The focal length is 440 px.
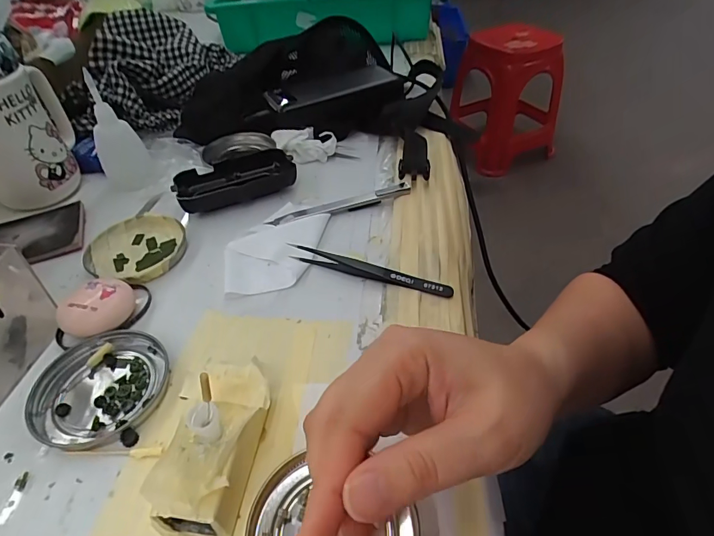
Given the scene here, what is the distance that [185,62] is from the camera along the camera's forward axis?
567 millimetres

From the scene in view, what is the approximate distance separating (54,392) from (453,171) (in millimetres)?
371

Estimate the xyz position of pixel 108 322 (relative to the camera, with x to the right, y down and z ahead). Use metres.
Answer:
(-0.168, 0.037, 0.294)

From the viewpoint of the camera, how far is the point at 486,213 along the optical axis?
1.555 metres

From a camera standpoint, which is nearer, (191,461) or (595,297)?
(191,461)

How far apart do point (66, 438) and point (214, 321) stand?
0.107m

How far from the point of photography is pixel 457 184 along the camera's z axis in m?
0.423

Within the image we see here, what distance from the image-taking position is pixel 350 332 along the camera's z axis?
300 mm

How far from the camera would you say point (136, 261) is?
360 millimetres

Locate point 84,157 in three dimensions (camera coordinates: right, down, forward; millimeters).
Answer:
(-288, -116, 459)

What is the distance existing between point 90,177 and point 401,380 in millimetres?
434

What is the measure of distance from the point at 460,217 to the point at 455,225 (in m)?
0.016

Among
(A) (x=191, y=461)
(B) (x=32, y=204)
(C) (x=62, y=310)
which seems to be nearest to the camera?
(A) (x=191, y=461)

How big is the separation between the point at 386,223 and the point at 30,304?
0.901 feet

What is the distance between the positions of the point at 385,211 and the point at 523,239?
1262 millimetres

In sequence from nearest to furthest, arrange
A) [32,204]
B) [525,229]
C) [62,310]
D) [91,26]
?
[62,310] → [32,204] → [91,26] → [525,229]

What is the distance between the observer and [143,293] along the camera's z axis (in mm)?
334

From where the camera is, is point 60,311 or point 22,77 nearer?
point 60,311

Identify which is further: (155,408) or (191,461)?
(155,408)

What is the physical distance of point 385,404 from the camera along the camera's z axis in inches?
6.48

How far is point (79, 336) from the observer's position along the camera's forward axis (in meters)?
0.294

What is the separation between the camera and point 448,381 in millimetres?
174

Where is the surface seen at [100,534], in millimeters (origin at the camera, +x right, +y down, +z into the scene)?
(-126, 132, 215)
